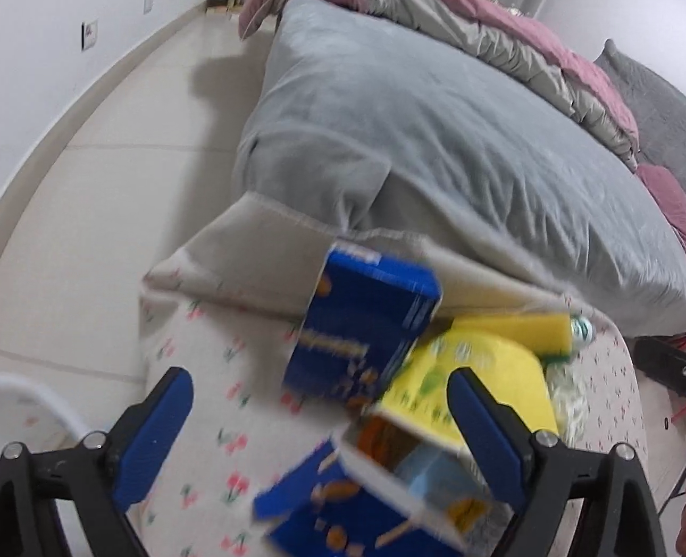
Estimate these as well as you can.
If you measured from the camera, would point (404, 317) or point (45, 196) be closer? In the depth comparison of point (404, 317) and point (45, 196), the closer one is point (404, 317).
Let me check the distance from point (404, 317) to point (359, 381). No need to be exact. A string stretched from point (404, 317) to point (359, 381) would measure 0.05 meters.
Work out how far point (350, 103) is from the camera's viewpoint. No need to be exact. From the viewpoint of this photo, point (350, 103) is 0.16 meters away.
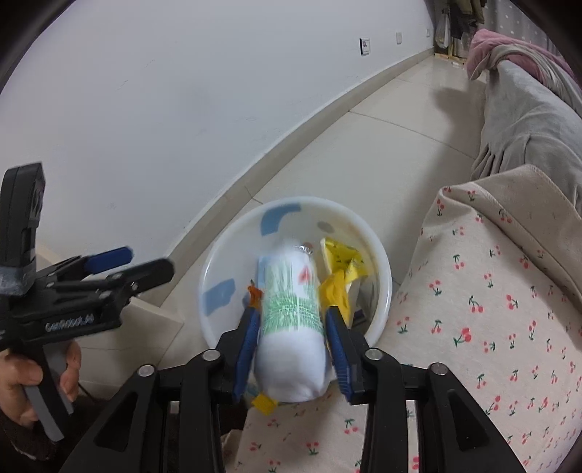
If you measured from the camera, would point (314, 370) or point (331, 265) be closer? In the depth comparison of point (314, 370) and point (331, 265), the closer one is point (314, 370).
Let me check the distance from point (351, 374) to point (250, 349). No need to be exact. A string stretched from point (351, 374) to point (250, 349) would measure 0.04 meters.
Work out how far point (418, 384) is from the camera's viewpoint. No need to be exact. From the viewpoint of this photo, point (418, 384) is 0.06 meters away.
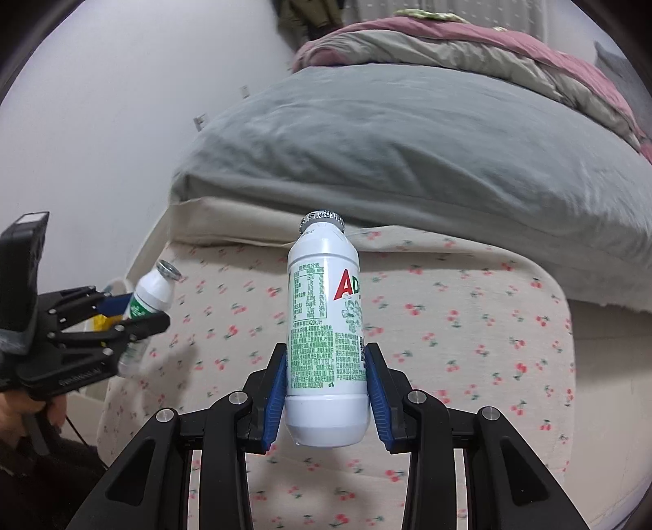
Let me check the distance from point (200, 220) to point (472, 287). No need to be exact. A string stretched from point (200, 220) to point (472, 287) would measure 0.32 meters.
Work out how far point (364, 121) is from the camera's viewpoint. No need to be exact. From the viewpoint of this photo, point (364, 121) is 0.25 meters away.
